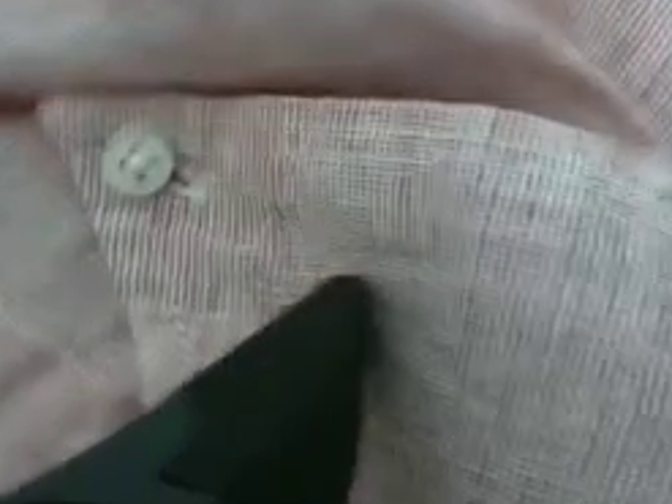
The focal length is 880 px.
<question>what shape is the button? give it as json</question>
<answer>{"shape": "round"}</answer>
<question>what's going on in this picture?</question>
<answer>it's a blurry close-up of pale pinkish, finely striped fabric with a small button on it, and a dark pointed gripper finger reaching in from the bottom.</answer>
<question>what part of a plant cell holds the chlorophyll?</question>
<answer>the chloroplasts</answer>
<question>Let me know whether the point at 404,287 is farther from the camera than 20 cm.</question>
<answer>No.</answer>
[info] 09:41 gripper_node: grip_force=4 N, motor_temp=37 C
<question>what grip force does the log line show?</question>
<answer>the log shows a grip force of 4 N.</answer>
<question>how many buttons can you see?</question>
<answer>just one</answer>
